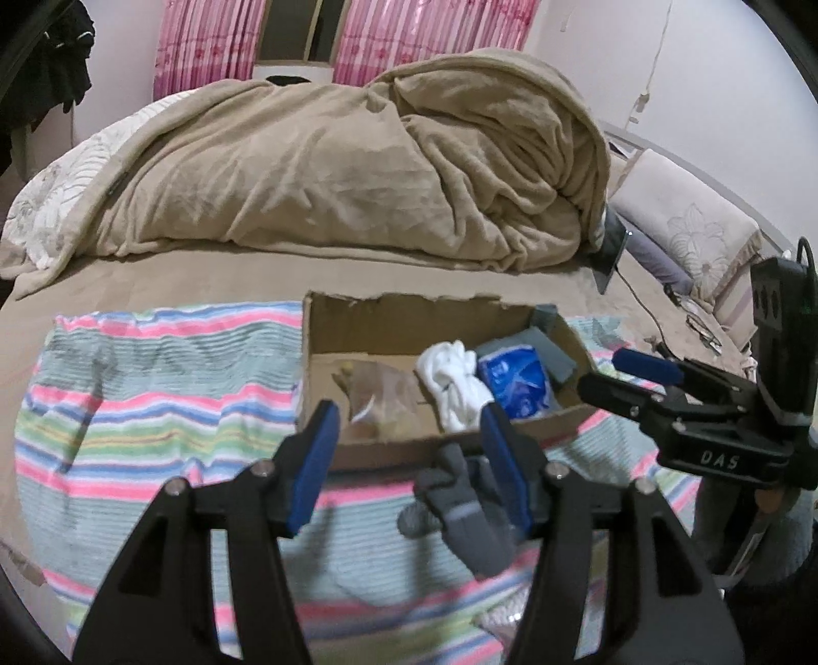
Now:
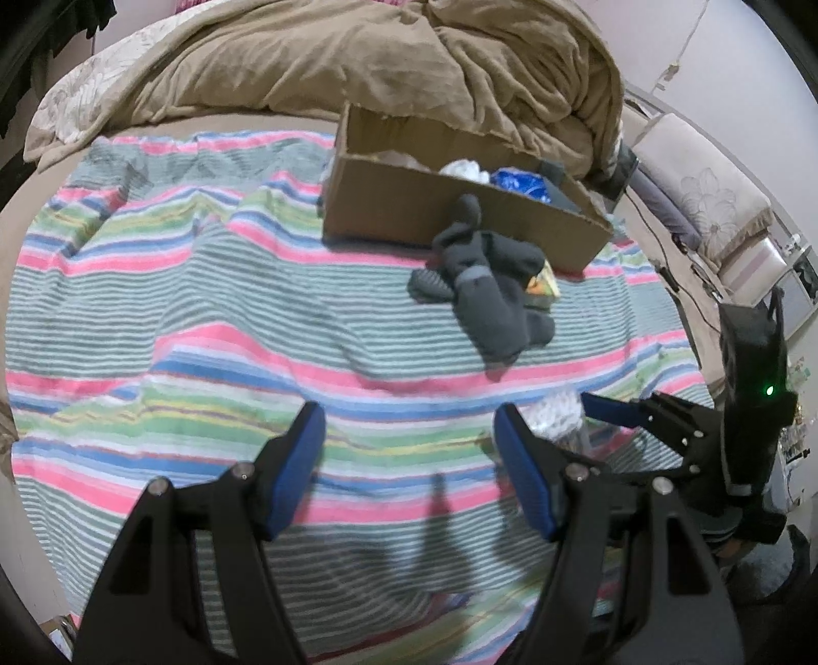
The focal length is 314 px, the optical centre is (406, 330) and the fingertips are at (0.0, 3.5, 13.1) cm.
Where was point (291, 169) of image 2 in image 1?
[261, 374]
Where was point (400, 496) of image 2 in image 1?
out of view
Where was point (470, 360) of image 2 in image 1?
[460, 576]
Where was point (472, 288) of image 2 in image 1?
[460, 526]
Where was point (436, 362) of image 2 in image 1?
[429, 584]
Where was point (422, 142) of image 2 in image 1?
[398, 321]
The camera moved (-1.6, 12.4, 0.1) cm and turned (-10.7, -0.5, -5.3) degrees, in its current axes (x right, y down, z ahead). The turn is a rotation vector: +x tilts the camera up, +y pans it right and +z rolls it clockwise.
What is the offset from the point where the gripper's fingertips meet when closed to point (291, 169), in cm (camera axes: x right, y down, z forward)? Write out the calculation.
Match in image 1: (261, 374)
Lens distortion: too large to triangulate
Depth ≈ 23.9 cm
Right of the camera ≈ -10.2 cm
Down from the camera ≈ -14.4 cm
Offset = (right, down, depth) - fingertips = (-10.2, -14.4, 23.9) - (0.0, 3.5, 13.1) = (-10.2, -17.9, 10.8) cm
Between the fingers? no
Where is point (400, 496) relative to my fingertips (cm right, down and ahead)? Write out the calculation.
Match in image 1: out of view, so can't triangulate
Depth ≈ 15.3 cm
Right of the camera ≈ -0.3 cm
Down from the camera ≈ 9.0 cm
Offset = (right, down, depth) - fingertips = (-0.3, 9.0, 15.3) - (0.0, 3.5, 13.1) = (-0.3, 5.5, 2.2) cm
Between the fingers? no
